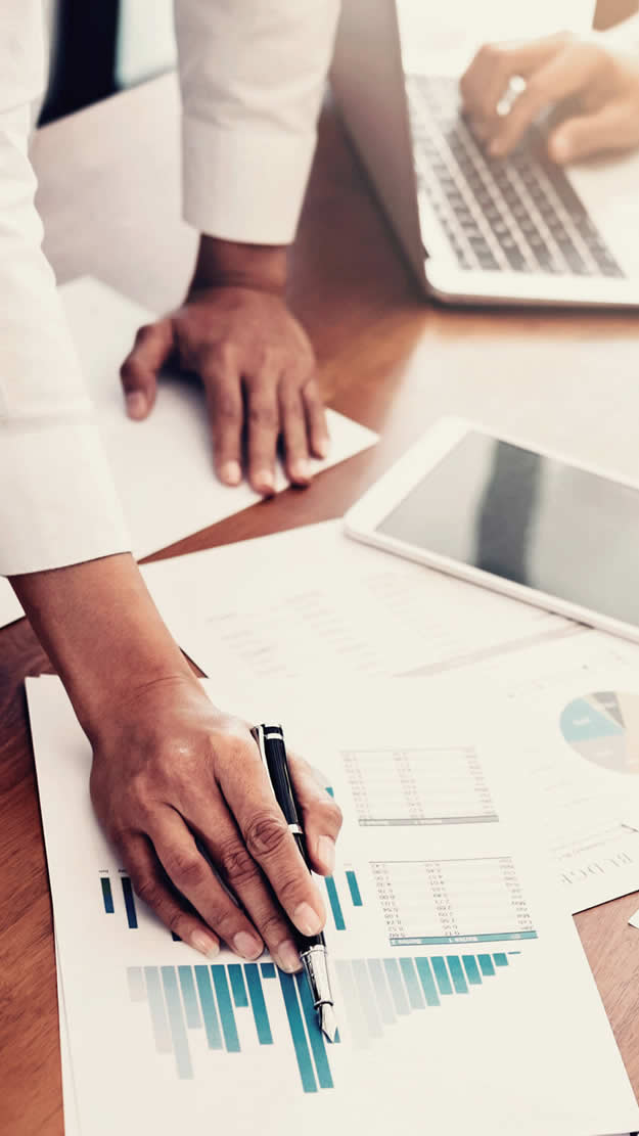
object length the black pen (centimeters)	12.8
